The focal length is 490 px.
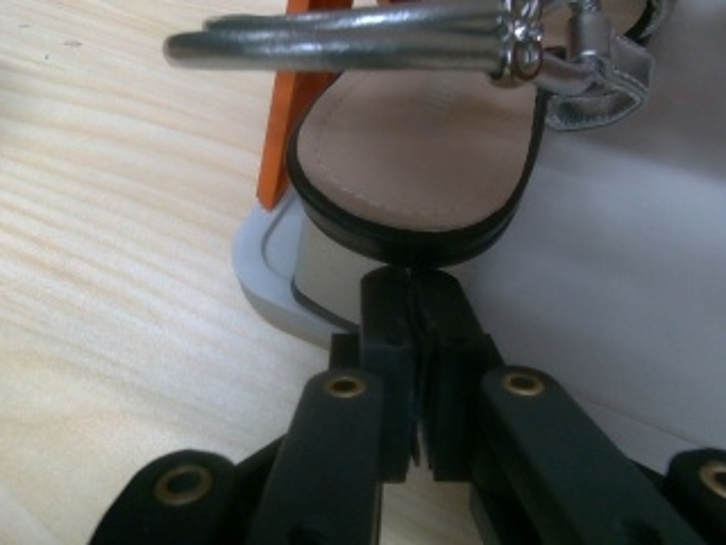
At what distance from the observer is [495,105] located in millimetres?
117

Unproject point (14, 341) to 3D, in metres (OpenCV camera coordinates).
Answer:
(-0.108, 0.022, 0.151)

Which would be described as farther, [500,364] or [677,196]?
[677,196]

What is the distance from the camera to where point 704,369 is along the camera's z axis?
0.436 ft

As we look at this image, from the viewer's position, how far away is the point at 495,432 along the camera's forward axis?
0.066m

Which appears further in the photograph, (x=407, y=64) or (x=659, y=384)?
(x=659, y=384)

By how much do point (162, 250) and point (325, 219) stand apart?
0.279ft

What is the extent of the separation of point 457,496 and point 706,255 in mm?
106

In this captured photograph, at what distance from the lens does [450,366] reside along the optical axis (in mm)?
76

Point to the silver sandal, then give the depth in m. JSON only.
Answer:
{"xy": [414, 160], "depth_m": 0.114}

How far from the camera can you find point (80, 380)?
0.474 feet

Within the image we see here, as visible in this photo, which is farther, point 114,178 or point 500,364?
point 114,178

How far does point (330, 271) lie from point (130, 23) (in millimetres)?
196

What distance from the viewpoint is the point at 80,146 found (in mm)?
195

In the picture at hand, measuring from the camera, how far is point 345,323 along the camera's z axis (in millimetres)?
133

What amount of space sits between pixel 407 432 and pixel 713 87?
0.651 feet

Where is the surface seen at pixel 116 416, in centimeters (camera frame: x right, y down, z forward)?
(-7.0, 4.1, 13.9)

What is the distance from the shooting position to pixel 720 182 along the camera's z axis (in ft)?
0.551
